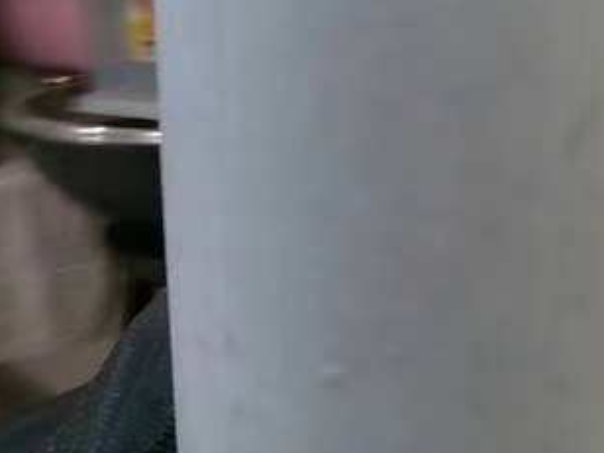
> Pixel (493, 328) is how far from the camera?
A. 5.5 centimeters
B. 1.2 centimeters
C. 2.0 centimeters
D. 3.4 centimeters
A.
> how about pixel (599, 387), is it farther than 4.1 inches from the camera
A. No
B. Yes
A.
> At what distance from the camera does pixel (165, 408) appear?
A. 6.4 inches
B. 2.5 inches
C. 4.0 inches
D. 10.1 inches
B.
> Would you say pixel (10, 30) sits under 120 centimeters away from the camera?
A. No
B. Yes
B.
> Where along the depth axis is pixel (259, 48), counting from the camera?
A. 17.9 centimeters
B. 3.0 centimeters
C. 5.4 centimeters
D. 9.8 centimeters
C.
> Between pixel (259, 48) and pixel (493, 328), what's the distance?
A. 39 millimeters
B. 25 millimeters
B.
